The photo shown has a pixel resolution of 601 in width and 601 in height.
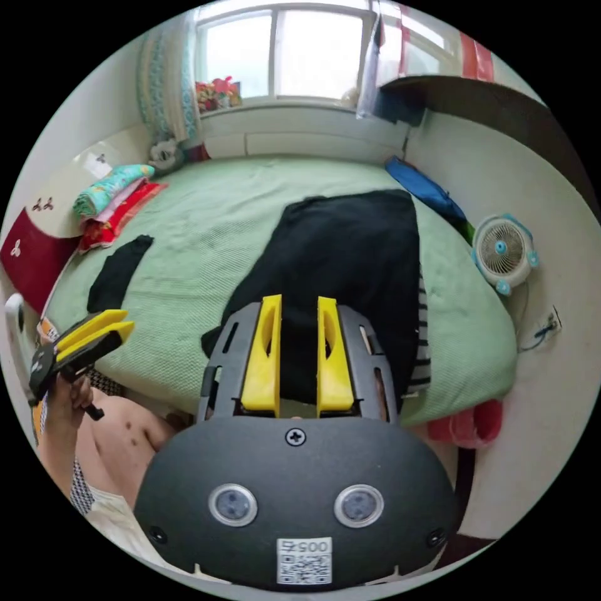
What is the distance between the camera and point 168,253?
0.463 m

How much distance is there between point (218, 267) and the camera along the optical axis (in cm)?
43.6

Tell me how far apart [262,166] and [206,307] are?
3.508ft

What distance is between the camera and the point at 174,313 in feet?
1.178

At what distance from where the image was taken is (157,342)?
0.318 m

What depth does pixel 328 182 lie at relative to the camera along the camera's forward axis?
77.9 cm

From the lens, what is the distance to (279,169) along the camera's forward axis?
89.4 cm

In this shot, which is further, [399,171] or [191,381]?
[399,171]

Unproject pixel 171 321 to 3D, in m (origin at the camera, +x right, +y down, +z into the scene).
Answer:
(-0.313, 0.041, 0.348)

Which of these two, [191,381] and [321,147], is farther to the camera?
[321,147]

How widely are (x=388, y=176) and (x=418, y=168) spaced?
27.9cm

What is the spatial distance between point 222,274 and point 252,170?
90.1 centimetres

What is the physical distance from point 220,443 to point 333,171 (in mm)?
1237

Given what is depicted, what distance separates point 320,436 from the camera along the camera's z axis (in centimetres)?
4.5

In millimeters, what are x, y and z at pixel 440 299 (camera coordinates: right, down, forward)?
(378, -13, 395)

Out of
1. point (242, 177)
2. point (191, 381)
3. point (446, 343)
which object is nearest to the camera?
point (191, 381)

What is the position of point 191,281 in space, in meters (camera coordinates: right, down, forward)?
(-0.298, -0.061, 0.409)

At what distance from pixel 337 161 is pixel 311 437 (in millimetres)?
1536

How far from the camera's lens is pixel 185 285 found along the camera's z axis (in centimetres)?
40.1

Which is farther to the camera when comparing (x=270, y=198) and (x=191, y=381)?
(x=270, y=198)

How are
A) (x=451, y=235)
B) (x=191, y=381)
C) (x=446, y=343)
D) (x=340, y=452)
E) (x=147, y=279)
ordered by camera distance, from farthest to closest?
(x=451, y=235), (x=147, y=279), (x=446, y=343), (x=191, y=381), (x=340, y=452)

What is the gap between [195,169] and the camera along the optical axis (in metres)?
1.007

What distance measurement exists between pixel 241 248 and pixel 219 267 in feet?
0.282
